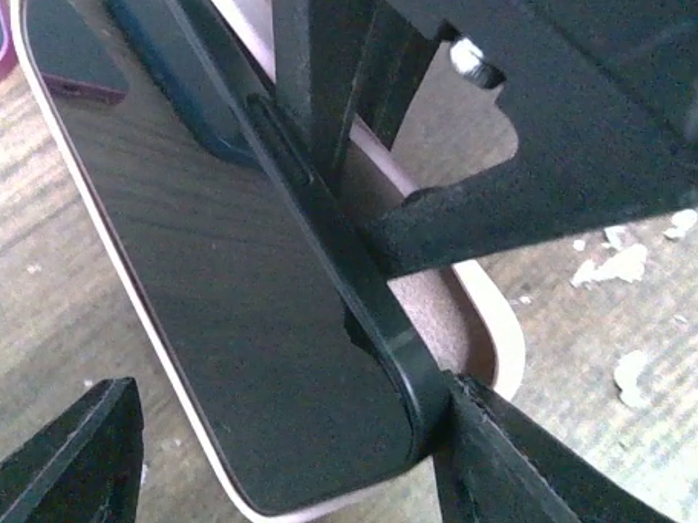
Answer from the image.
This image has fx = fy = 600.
Q: Does a leftward translation of the gripper move it toward the phone at (201, 220)?
[A] Yes
[B] No
A: [A]
Q: Where the case at (489, 335) is the reference, is the phone at (201, 220) right or left of it in the photo?
[A] right
[B] left
A: [B]
Q: Which vertical direction in the frame moves the gripper away from the case at (489, 335)?
[A] up
[B] down
A: [B]
Q: I need the image direction: is the phone at (201, 220) up or down from the case at (489, 335) in this shot?
[A] up
[B] down
A: [A]
